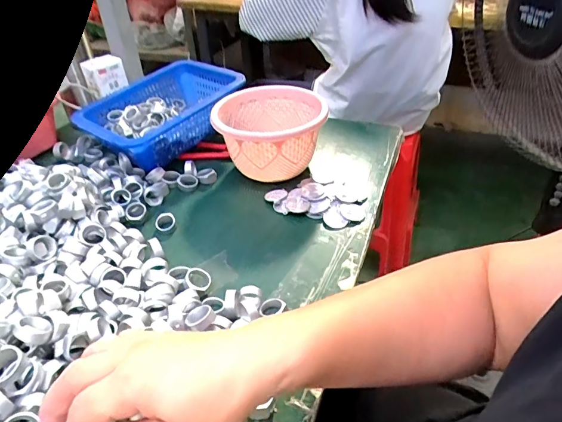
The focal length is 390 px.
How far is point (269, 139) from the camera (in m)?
0.485
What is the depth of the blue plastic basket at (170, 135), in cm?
58.4
